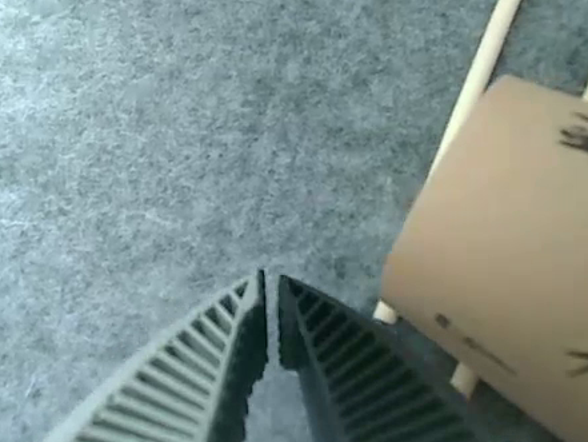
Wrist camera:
Query: Note to self: check how much farther the spot at (x=94, y=128) is from the camera than the spot at (x=396, y=295). In m, please. A rough figure will do. Answer in JSON.
Result: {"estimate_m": 0.06}
Query: Estimate the camera's range to the spot at (x=432, y=158). In m, please. A rough figure will do. Answer in JSON.
Result: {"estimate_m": 0.16}
Query: Estimate the distance that separates the spot at (x=396, y=295) and the spot at (x=94, y=128). In m, please. A rough figure will do. Answer in JSON.
Result: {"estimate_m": 0.10}
Query: How far back from the lens is the spot at (x=58, y=287) in m? A rough figure will do. Answer in JSON.
Result: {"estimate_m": 0.16}
Query: Next, the distance between the spot at (x=147, y=294) and the spot at (x=432, y=158). In m, please. A rough figure will do. Answer in JSON.
Result: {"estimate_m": 0.08}
Query: 0.083m — is the spot at (x=94, y=175) closer than that to the camera? Answer in JSON.
Result: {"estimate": false}
